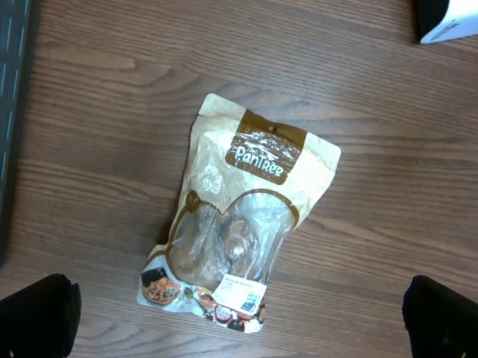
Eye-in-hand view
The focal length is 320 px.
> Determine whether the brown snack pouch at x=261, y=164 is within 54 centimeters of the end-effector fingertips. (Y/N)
Y.
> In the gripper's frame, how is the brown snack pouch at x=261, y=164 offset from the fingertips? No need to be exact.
Right: 3 centimeters, down: 6 centimeters, forward: 24 centimeters.
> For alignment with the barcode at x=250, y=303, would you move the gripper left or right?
Right.
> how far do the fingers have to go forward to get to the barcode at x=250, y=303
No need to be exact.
17 centimeters.
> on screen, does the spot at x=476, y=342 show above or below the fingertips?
Below.
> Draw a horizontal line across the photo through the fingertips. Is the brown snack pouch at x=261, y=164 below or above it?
Above.
